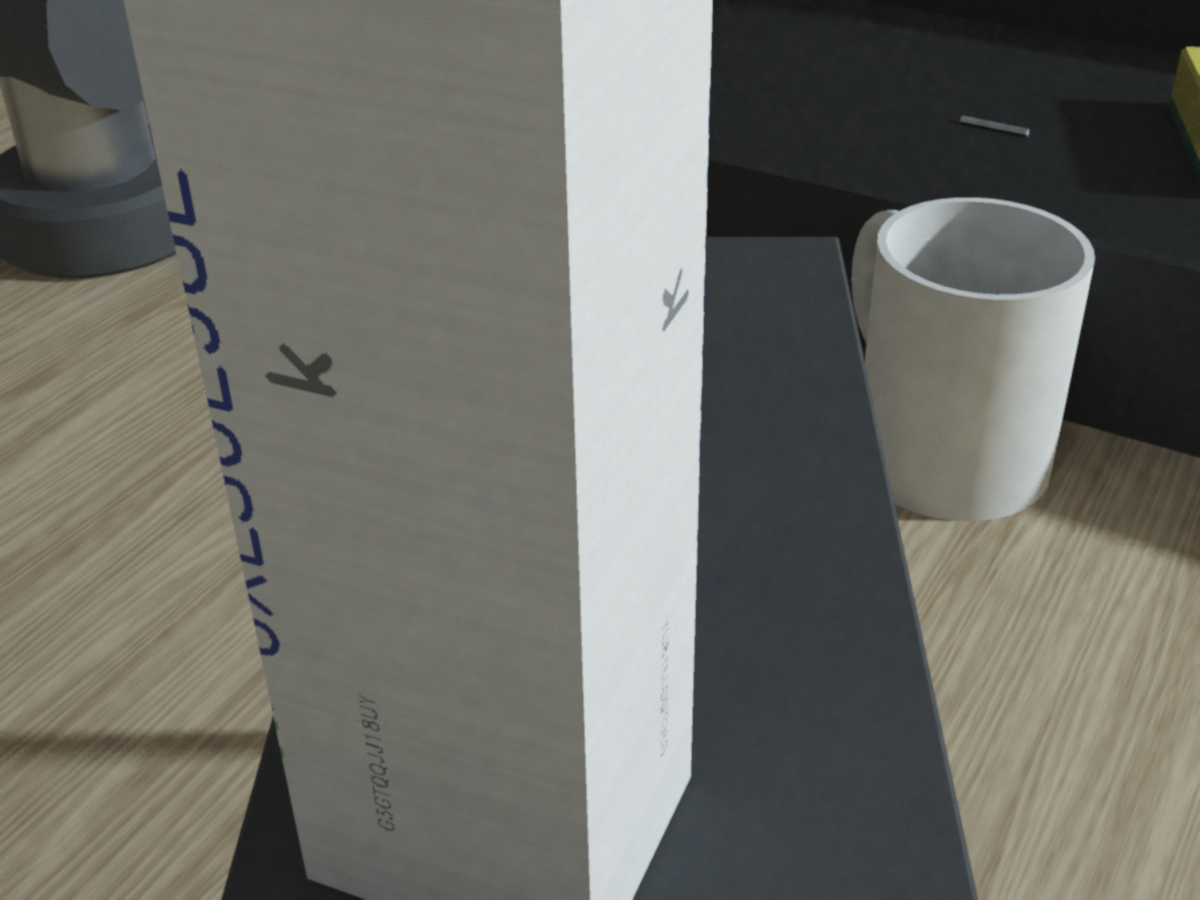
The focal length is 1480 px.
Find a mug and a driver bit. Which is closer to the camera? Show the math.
Mug: pixel (969, 351), depth ≈ 48.5 cm
Driver bit: pixel (994, 126), depth ≈ 78.1 cm
Comparison: 48.5 < 78.1
Closer: mug
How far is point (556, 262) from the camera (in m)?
0.137
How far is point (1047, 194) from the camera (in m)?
0.723
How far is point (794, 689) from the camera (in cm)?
24.6
